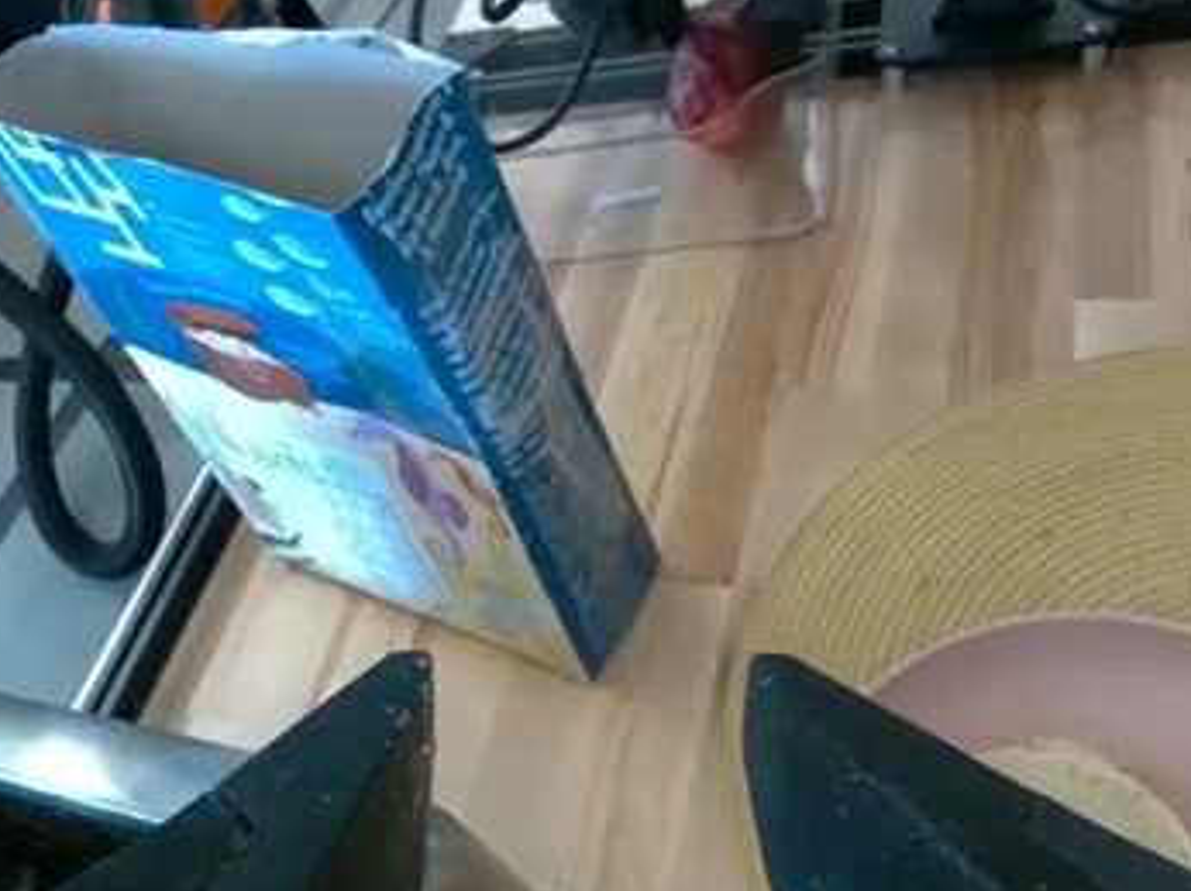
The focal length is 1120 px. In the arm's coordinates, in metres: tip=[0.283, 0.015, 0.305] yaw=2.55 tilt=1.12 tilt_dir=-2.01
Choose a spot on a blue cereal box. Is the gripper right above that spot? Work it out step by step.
Blue cereal box: at (256, 180)
Where the gripper would land: below the picture
Gap right in the picture: about -0.100 m
Gap up in the picture: about 0.224 m
Picture right, in the arm's axes = (cos(yaw), sin(yaw)) = (cos(2.55), sin(2.55)) = (-0.830, 0.558)
Picture up, in the arm's axes = (-sin(yaw), cos(yaw)) = (-0.558, -0.830)
Move = gap right * picture right + gap up * picture up = -0.100 * (-0.830, 0.558) + 0.224 * (-0.558, -0.830) = (-0.042, -0.242) m
New position = tip + move = (0.283, 0.015) + (-0.042, -0.242) = (0.241, -0.227) m
Length of the move = sqrt((-0.042)^2 + (-0.242)^2) = 0.246 m
Lined up (within 0.02 m)? 0.246 >= 0.02, so no
